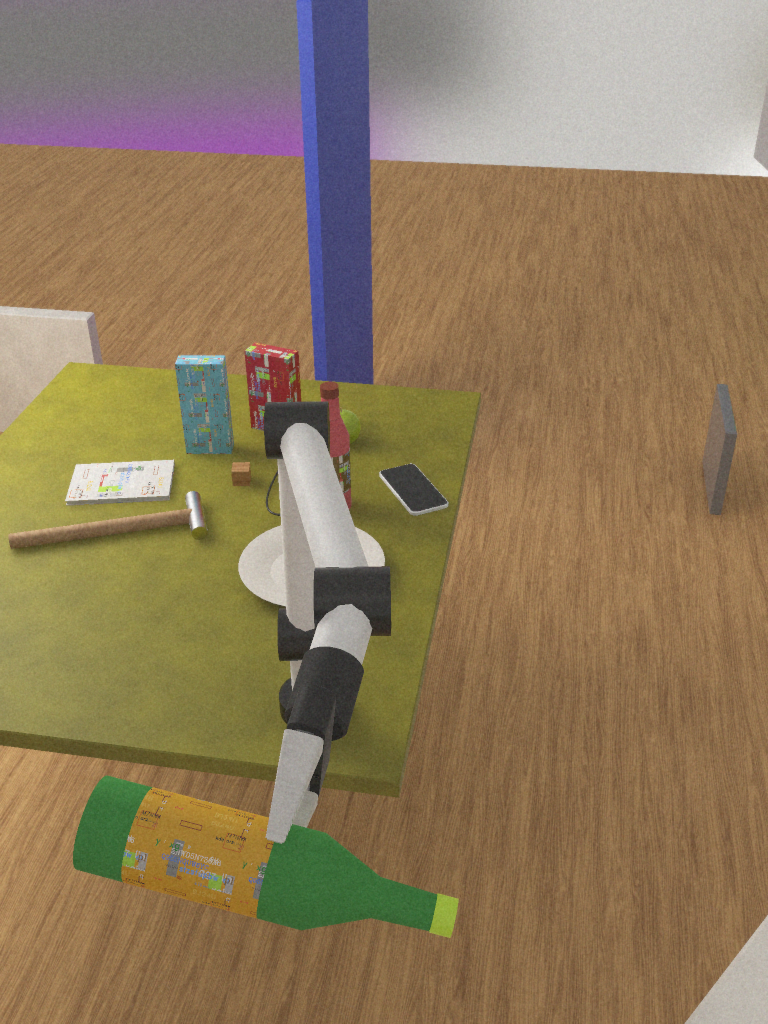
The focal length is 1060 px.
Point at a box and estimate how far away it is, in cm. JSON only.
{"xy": [270, 378], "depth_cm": 198.2}
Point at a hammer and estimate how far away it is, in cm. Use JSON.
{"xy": [119, 526], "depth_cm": 176.0}
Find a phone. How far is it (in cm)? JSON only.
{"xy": [413, 489], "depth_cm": 186.7}
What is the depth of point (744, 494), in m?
3.131
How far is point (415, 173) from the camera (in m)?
5.760
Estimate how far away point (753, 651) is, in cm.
256.3
